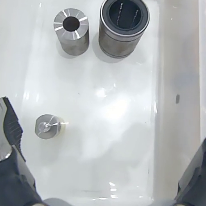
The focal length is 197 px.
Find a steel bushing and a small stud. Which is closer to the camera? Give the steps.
Steel bushing: at (71, 30), depth ≈ 22.5 cm
Small stud: at (48, 127), depth ≈ 19.6 cm
Compare the depths: 19.6 < 22.5
Closer: small stud
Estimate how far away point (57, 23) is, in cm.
21.3
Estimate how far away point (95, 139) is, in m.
0.244
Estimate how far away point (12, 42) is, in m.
0.222
